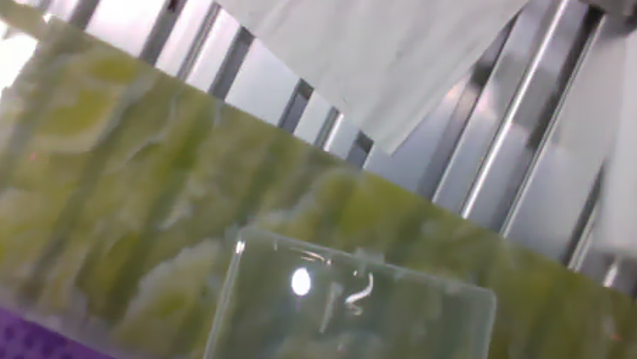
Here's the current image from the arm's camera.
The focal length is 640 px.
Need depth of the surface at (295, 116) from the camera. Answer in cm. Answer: About 33.1 cm.
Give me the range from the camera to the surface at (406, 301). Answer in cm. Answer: The camera is 32.3 cm from the surface at (406, 301).
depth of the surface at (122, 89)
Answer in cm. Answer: Its depth is about 32.8 cm.
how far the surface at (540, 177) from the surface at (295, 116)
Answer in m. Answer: roughly 0.130 m
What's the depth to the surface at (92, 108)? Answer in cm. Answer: 32.7 cm or so.
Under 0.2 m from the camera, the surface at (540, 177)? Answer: No.
